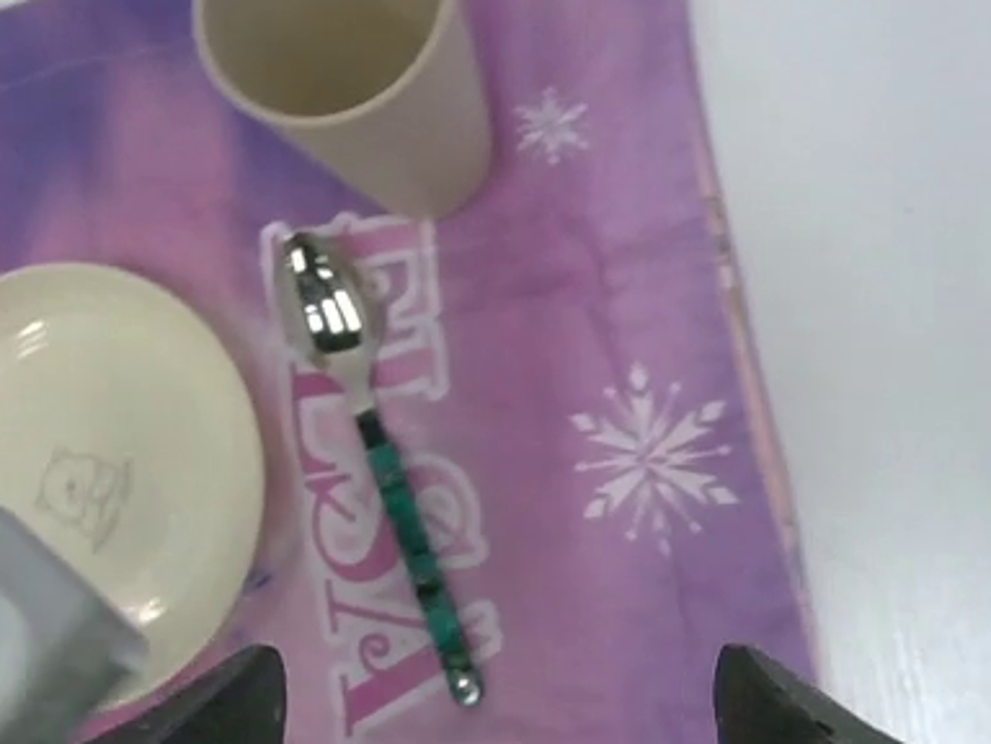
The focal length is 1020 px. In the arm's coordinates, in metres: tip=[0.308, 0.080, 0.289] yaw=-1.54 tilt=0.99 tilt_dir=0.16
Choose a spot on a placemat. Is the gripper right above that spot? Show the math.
Placemat: at (569, 383)
Going straight down, the gripper lands at: (627, 641)
Offset right in the image ≈ -0.024 m
Offset up in the image ≈ 0.106 m
Image right, in the arm's axes = (cos(yaw), sin(yaw)) = (cos(-1.54), sin(-1.54)) = (0.031, -1.000)
Image up, in the arm's axes = (-sin(yaw), cos(yaw)) = (1.000, 0.031)
Move = offset right × image right + offset up × image up = -0.024 × (0.031, -1.000) + 0.106 × (1.000, 0.031) = (0.105, 0.027) m
New position = tip + move = (0.308, 0.080) + (0.105, 0.027) = (0.413, 0.107) m
Length of the move = √(0.105² + 0.027²) = 0.108 m
Lined up (within 0.02 m)? 0.108 ≥ 0.02, so no
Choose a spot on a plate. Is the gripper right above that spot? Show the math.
Plate: at (65, 396)
Going straight down, the gripper lands at: (627, 641)
Offset right in the image ≈ -0.255 m
Offset up in the image ≈ 0.108 m
Image right, in the arm's axes = (cos(yaw), sin(yaw)) = (cos(-1.54), sin(-1.54)) = (0.031, -1.000)
Image up, in the arm's axes = (-sin(yaw), cos(yaw)) = (1.000, 0.031)
Move = offset right × image right + offset up × image up = -0.255 × (0.031, -1.000) + 0.108 × (1.000, 0.031) = (0.100, 0.258) m
New position = tip + move = (0.308, 0.080) + (0.100, 0.258) = (0.408, 0.338) m
Length of the move = √(0.100² + 0.258²) = 0.277 m
Lined up (within 0.02 m)? 0.277 ≥ 0.02, so no
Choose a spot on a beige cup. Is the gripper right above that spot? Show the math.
Beige cup: at (329, 11)
Going straight down, the gripper lands at: (627, 641)
Offset right in the image ≈ -0.103 m
Offset up in the image ≈ 0.229 m
Image right, in the arm's axes = (cos(yaw), sin(yaw)) = (cos(-1.54), sin(-1.54)) = (0.031, -1.000)
Image up, in the arm's axes = (-sin(yaw), cos(yaw)) = (1.000, 0.031)
Move = offset right × image right + offset up × image up = -0.103 × (0.031, -1.000) + 0.229 × (1.000, 0.031) = (0.226, 0.110) m
New position = tip + move = (0.308, 0.080) + (0.226, 0.110) = (0.534, 0.190) m
Length of the move = √(0.226² + 0.110²) = 0.251 m
Lined up (within 0.02 m)? 0.251 ≥ 0.02, so no
